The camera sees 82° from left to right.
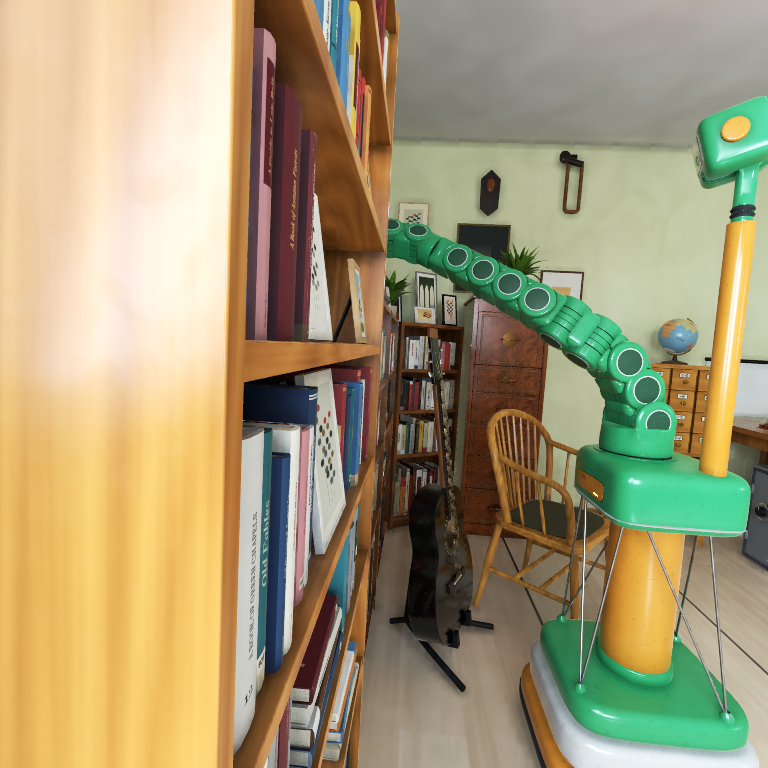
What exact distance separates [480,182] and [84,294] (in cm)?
319.2

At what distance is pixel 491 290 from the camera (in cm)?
116.1

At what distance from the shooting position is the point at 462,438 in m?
2.727

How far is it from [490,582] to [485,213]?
227.1 cm

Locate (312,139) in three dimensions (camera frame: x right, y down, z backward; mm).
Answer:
(-57, -196, -355)

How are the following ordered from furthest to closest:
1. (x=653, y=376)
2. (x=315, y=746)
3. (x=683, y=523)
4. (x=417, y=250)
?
(x=417, y=250), (x=653, y=376), (x=683, y=523), (x=315, y=746)

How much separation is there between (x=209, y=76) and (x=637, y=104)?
302.7 cm

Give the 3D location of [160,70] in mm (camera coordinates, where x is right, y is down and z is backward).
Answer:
(-87, -122, -173)

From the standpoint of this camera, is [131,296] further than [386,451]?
No

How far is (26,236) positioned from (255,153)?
4.75 inches

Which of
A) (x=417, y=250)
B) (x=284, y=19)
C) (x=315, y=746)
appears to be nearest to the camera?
(x=284, y=19)

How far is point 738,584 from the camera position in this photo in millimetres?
2257

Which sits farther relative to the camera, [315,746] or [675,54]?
[675,54]

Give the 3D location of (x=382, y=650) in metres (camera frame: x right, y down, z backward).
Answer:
(-0.005, 0.977, -1.622)

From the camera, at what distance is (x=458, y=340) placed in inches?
110.44

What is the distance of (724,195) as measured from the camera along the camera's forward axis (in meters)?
2.883

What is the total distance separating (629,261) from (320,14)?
3151mm

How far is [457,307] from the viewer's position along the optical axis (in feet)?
10.052

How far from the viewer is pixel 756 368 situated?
2.951 metres

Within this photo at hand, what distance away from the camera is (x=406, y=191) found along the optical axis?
118.97 inches

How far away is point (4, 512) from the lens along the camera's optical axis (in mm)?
194

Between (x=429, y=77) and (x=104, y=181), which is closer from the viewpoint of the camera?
(x=104, y=181)

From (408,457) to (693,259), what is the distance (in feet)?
7.546
